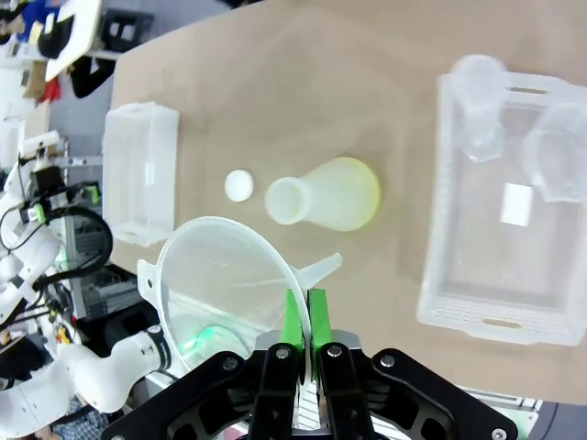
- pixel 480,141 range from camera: 37.1 centimetres
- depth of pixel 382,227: 45.5 centimetres
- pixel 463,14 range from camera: 34.9 centimetres
